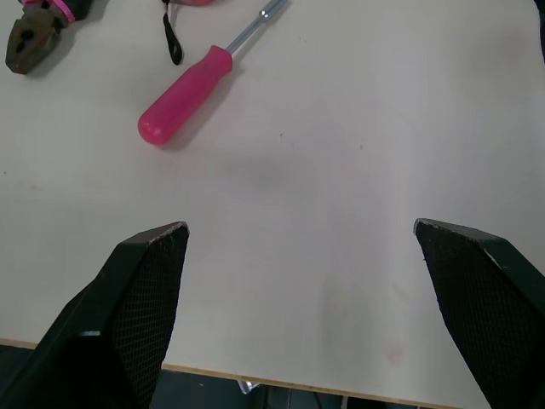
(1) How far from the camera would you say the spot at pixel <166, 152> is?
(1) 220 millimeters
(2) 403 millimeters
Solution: (1) 220 millimeters
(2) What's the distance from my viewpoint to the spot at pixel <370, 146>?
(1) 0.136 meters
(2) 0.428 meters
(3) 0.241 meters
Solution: (3) 0.241 meters
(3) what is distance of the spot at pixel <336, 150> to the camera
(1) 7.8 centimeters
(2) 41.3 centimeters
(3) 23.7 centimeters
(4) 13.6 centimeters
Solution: (3) 23.7 centimeters
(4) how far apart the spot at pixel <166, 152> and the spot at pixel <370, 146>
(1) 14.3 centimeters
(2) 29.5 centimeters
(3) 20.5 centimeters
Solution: (1) 14.3 centimeters
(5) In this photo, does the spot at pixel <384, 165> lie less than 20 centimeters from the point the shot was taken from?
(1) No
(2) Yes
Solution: (1) No
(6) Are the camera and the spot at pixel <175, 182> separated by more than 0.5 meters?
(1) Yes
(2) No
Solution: (2) No
